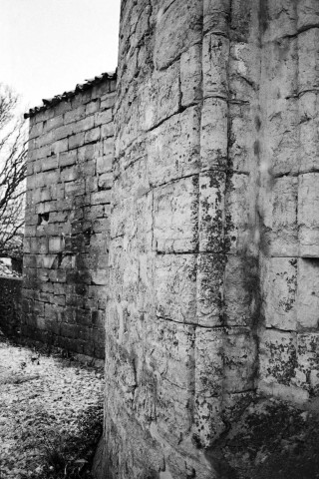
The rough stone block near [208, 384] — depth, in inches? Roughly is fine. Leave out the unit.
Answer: 75
